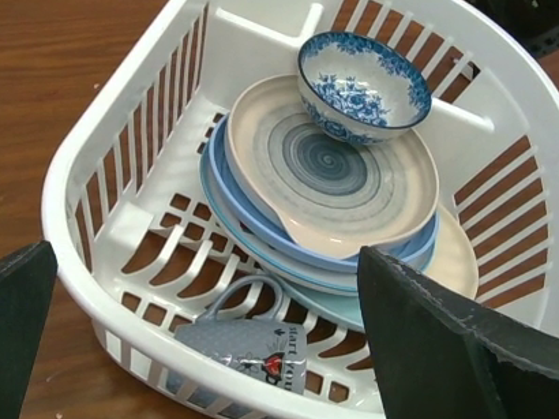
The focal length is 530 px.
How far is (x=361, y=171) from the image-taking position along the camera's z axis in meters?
0.461

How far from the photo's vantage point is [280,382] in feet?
1.118

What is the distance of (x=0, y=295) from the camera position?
11.0cm

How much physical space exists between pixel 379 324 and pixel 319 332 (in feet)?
0.931

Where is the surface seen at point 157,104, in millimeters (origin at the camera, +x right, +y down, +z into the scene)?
(-93, -80, 394)

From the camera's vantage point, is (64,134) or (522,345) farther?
(64,134)

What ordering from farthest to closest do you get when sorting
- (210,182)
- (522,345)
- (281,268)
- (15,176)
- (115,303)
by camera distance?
(15,176) → (210,182) → (281,268) → (115,303) → (522,345)

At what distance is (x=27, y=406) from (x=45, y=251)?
0.272 meters

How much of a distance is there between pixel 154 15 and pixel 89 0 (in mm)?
76

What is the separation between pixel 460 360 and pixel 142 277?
0.346 meters

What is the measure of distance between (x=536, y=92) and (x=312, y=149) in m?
0.188

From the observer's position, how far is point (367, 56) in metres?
0.489

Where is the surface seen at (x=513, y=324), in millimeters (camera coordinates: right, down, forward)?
(40, 20, 98)

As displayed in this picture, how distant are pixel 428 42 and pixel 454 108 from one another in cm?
8.0

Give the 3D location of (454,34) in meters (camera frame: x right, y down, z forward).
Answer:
(0.159, -0.159, 0.486)

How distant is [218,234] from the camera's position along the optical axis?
1.512ft

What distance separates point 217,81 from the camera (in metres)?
0.513

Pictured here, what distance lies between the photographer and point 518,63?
458 millimetres

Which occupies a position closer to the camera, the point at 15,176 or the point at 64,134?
the point at 15,176

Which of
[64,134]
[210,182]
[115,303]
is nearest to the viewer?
[115,303]

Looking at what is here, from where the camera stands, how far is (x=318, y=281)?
0.371 m

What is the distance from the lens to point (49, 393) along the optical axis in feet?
1.188

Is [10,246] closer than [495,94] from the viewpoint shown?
Yes
